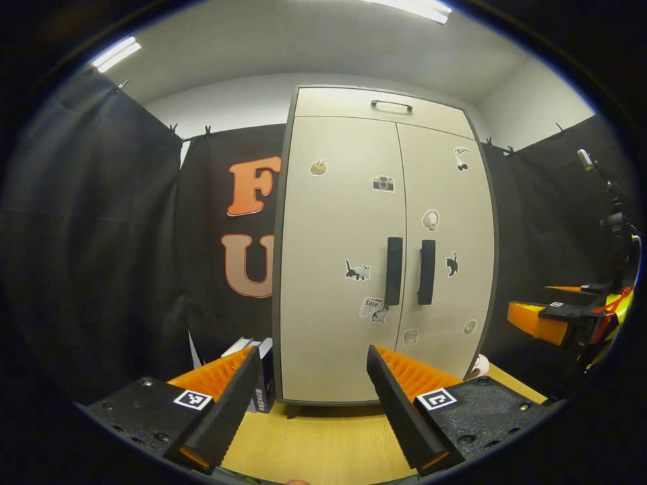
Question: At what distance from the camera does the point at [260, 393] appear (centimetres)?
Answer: roughly 43.6 centimetres

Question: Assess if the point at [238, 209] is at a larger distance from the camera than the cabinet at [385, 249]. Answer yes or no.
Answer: yes

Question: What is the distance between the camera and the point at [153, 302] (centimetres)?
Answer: roughly 68.6 centimetres

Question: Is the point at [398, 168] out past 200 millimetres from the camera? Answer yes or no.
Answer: yes

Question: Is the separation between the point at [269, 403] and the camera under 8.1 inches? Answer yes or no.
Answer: no

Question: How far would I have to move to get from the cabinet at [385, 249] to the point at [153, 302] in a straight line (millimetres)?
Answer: roughly 937 millimetres

